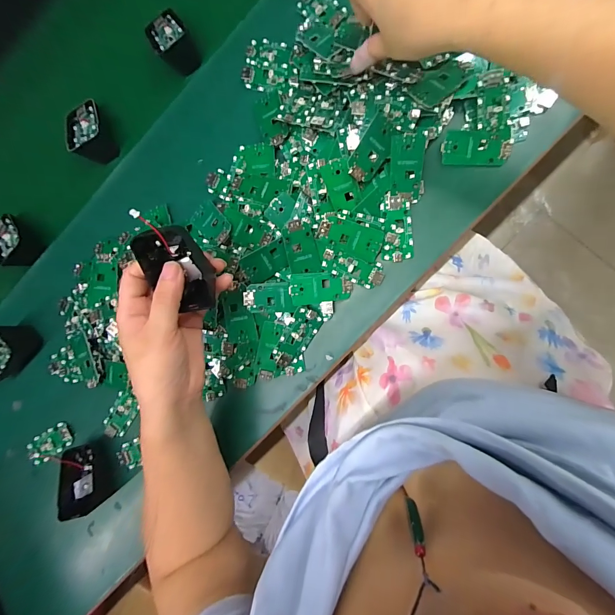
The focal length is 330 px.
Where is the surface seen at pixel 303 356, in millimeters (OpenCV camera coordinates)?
(-4, 50, 357)

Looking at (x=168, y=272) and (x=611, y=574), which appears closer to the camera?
(x=611, y=574)

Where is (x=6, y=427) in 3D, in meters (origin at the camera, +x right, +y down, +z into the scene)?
(-0.371, 0.147, 0.436)

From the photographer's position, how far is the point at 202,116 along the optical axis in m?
0.38

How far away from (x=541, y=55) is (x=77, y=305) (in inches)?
18.94

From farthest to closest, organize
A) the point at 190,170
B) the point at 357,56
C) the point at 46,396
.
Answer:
1. the point at 46,396
2. the point at 190,170
3. the point at 357,56

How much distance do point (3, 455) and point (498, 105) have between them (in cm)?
69.2

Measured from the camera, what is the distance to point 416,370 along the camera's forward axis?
348 mm

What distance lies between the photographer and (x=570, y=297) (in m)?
0.97

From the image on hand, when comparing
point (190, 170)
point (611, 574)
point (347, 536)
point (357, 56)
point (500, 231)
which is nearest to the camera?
point (611, 574)

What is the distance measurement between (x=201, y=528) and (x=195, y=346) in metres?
0.17

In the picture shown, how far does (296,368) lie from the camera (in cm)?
36.0

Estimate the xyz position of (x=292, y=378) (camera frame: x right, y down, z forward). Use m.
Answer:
(-0.015, 0.074, 0.362)

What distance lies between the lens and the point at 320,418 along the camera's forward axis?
43.1 centimetres

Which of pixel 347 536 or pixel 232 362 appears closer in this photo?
pixel 347 536

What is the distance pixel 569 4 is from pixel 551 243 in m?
0.98

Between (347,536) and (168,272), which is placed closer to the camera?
(347,536)

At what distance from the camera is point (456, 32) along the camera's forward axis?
209mm

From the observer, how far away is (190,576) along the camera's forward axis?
0.31 meters

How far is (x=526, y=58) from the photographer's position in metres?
0.20

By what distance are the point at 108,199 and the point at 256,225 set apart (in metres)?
0.19

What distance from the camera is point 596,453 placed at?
0.524 ft
